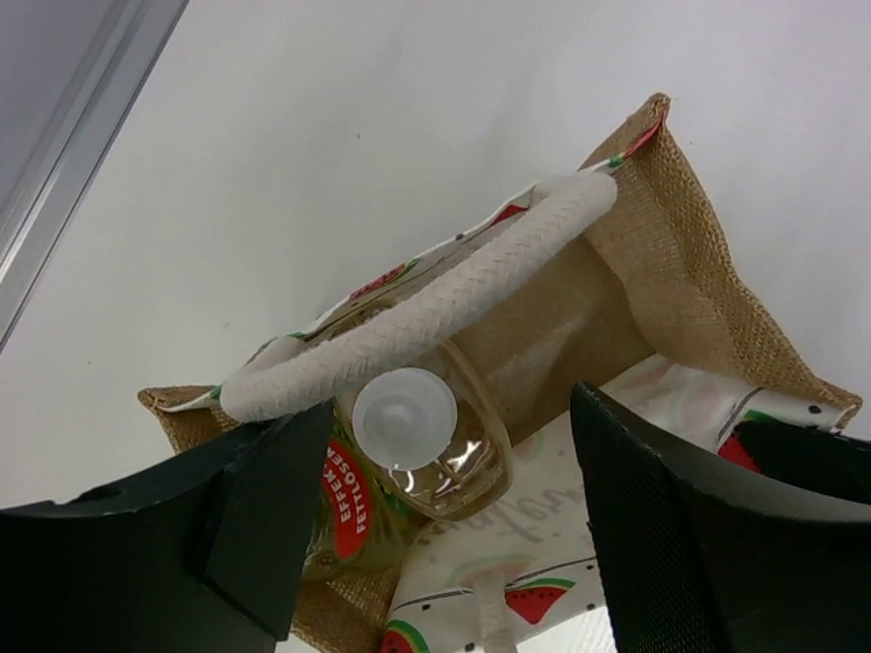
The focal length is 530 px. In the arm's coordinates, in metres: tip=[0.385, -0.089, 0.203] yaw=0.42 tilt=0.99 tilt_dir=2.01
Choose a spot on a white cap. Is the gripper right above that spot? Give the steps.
White cap: pixel (403, 421)
Where the gripper would land: (447, 395)
Gap right in the image ≈ -0.012 m
Gap up in the image ≈ -0.007 m
Image right, in the arm's axes = (cos(yaw), sin(yaw)) = (cos(0.42), sin(0.42)) = (0.913, 0.408)
Image up, in the arm's axes = (-sin(yaw), cos(yaw)) = (-0.408, 0.913)
Move = gap right × image right + gap up × image up = -0.012 × (0.913, 0.408) + (-0.007) × (-0.408, 0.913) = (-0.008, -0.011) m
Target = tip + move = (0.385, -0.089) + (-0.008, -0.011) = (0.377, -0.100) m
Length of the move = √((-0.008)² + (-0.011)²) = 0.014 m
Lined up (within 0.02 m)? 0.014 < 0.02, so yes
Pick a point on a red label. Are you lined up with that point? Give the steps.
Red label: pixel (355, 523)
Where the gripper would land: (447, 395)
Gap right in the image ≈ -0.035 m
Gap up in the image ≈ -0.046 m
Image right, in the arm's axes = (cos(yaw), sin(yaw)) = (cos(0.42), sin(0.42)) = (0.913, 0.408)
Image up, in the arm's axes = (-sin(yaw), cos(yaw)) = (-0.408, 0.913)
Move = gap right × image right + gap up × image up = -0.035 × (0.913, 0.408) + (-0.046) × (-0.408, 0.913) = (-0.013, -0.056) m
Target = tip + move = (0.385, -0.089) + (-0.013, -0.056) = (0.372, -0.145) m
Length of the move = √((-0.013)² + (-0.056)²) = 0.057 m
Lined up (within 0.02 m)? 0.057 ≥ 0.02, so no
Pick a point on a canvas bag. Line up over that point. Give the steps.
Canvas bag: pixel (645, 285)
Where the gripper would land: (447, 395)
Gap right in the image ≈ 0.088 m
Gap up in the image ≈ 0.049 m
Image right, in the arm's axes = (cos(yaw), sin(yaw)) = (cos(0.42), sin(0.42)) = (0.913, 0.408)
Image up, in the arm's axes = (-sin(yaw), cos(yaw)) = (-0.408, 0.913)
Move = gap right × image right + gap up × image up = 0.088 × (0.913, 0.408) + 0.049 × (-0.408, 0.913) = (0.060, 0.081) m
Target = tip + move = (0.385, -0.089) + (0.060, 0.081) = (0.445, -0.008) m
Length of the move = √(0.060² + 0.081²) = 0.101 m
Lined up before moving (within 0.02 m)? 0.101 ≥ 0.02, so no
